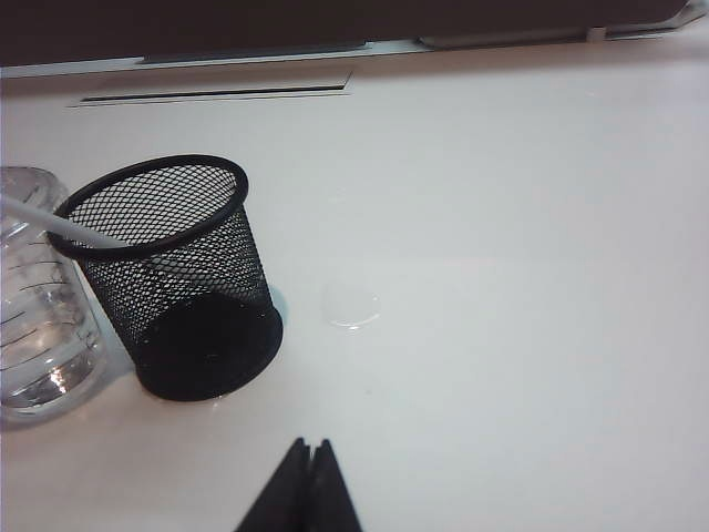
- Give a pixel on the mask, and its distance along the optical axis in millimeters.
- No mask visible.
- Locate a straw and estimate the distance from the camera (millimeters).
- (x=61, y=225), 215 millimetres
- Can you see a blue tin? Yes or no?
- No.
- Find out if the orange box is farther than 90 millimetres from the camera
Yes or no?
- Orange box not visible.
